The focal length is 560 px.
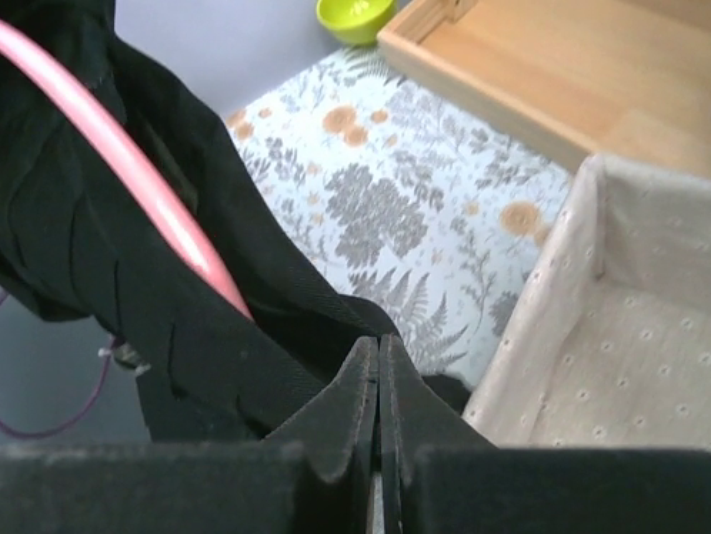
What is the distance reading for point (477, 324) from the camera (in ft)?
1.759

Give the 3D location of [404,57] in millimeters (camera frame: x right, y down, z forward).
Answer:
(60, -252, 678)

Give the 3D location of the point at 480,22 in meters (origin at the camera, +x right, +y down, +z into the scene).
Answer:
(0.159, -0.311, 0.707)

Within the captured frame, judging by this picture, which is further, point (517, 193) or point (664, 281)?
point (517, 193)

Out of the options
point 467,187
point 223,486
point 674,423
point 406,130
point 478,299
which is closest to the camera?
point 223,486

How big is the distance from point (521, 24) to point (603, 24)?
0.095 meters

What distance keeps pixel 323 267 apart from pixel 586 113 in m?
0.331

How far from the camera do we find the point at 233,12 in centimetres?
74.3

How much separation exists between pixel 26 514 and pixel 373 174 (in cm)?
64.5

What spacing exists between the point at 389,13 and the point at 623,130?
330 millimetres

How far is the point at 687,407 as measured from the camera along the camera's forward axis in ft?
1.419

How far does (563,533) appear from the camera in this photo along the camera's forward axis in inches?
1.19

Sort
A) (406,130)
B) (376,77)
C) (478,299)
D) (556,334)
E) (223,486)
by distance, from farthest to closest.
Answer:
(376,77) → (406,130) → (478,299) → (556,334) → (223,486)

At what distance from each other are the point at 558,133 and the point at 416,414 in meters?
0.511

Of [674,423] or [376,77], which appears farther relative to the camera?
[376,77]

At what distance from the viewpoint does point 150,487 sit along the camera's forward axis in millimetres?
33

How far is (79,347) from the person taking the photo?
709 millimetres

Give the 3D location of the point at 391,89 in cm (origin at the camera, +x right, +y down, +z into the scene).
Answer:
(4.7, -22.6, 71.5)

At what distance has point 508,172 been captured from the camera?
599 mm

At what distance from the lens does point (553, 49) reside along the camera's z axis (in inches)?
25.48

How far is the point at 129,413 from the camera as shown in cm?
63.8

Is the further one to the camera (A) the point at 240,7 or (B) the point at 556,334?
(A) the point at 240,7

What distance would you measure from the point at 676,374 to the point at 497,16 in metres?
0.487
